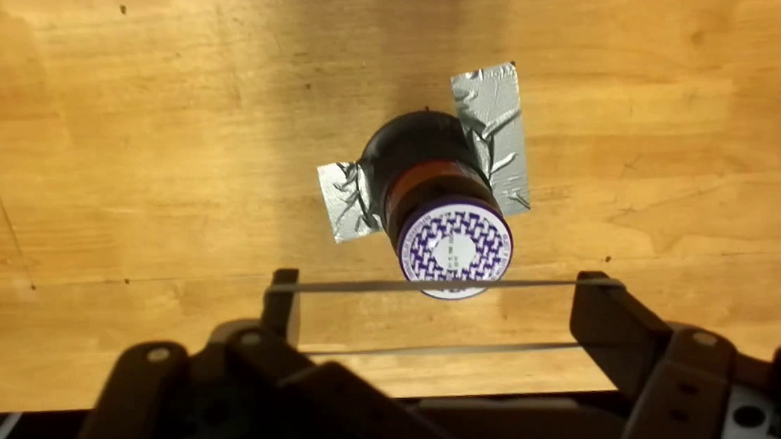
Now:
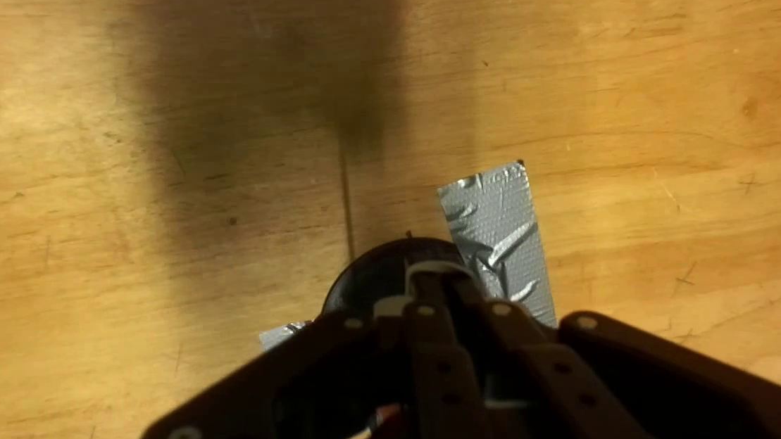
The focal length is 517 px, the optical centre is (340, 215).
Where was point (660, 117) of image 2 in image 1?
[624, 39]
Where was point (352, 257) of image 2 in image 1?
[385, 120]
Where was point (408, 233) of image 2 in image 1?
[426, 107]
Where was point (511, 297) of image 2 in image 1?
[495, 163]
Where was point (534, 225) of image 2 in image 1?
[518, 111]
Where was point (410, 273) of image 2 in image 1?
on the gripper
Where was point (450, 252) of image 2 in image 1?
[454, 124]
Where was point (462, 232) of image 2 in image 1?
[465, 111]
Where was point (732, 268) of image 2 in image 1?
[670, 162]
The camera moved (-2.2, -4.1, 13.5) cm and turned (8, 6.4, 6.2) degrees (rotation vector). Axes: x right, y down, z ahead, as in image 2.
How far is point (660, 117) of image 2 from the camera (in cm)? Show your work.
In image 1: (624, 39)
Lens distortion: small
Without the rotation = (624, 39) rotated by (-8, -6.4, -6.2) degrees = (529, 99)
Parallax in x = 529 - 660 = -131 px
Pixels from centre = 529 - 340 = 189 px
Depth = (focal length * move right - pixels from centre * move ahead) / parallax = (517 * (-2.2) - 189 * 13.5) / (-131) = (-1137.4 - 2551.5) / (-131) = -3688.9 / (-131) = 28.2 cm
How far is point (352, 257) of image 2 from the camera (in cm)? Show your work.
In image 1: (385, 120)
Lens distortion: small
Without the rotation = (385, 120) rotated by (-8, -6.4, -6.2) degrees = (320, 192)
Parallax in y = 192 - 257 = -65 px
Pixels from centre = 192 - 215 = -23 px
Depth = (focal length * move down - pixels from centre * move ahead) / parallax = (517 * (-4.1) - (-23) * 13.5) / (-65) = (-2119.7 - (-310.5)) / (-65) = -1809.2 / (-65) = 27.8 cm
